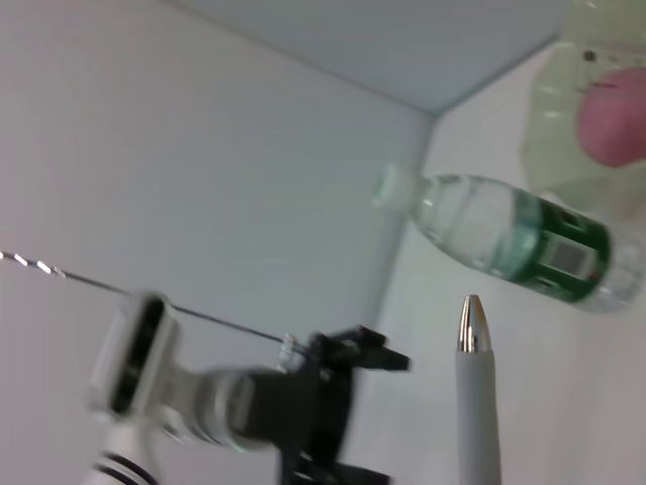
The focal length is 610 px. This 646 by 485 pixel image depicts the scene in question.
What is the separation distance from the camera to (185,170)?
82.9cm

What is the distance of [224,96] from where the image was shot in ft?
2.776

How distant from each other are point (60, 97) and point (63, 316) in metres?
0.281

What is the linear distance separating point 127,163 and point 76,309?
0.200 m

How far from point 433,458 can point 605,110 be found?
355 mm

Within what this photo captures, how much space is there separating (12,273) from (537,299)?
24.61 inches

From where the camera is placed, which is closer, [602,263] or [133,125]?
[602,263]

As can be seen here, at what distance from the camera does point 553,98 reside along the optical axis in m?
0.501

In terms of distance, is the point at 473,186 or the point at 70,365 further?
the point at 70,365

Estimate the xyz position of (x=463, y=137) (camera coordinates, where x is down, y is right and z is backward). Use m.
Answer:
(-0.135, 0.170, -0.780)

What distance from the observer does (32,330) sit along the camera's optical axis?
77.2 cm

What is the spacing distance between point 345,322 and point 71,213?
394mm

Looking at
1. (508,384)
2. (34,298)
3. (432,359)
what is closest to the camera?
(508,384)

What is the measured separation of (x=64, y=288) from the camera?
0.784 metres

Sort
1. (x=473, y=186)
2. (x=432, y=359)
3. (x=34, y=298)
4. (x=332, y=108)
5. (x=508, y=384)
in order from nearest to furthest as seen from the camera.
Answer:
(x=473, y=186) < (x=508, y=384) < (x=432, y=359) < (x=34, y=298) < (x=332, y=108)

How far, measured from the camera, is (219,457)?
0.813 metres

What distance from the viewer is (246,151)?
0.850m

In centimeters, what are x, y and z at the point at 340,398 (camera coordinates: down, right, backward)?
(9.8, 0.7, -38.9)

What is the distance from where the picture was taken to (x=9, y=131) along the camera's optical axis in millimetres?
778

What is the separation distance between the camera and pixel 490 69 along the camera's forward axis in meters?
0.725

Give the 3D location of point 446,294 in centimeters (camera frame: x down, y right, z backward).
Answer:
(5.6, 12.9, -67.5)

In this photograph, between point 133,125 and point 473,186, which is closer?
point 473,186

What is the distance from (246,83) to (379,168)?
22.3cm
